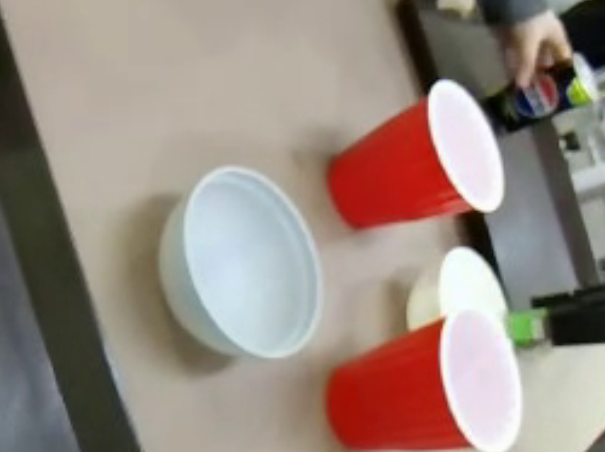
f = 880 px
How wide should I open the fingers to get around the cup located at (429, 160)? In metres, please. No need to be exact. 0.08
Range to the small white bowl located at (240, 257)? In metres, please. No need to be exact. 0.56
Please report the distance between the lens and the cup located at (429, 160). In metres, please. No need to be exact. 0.57
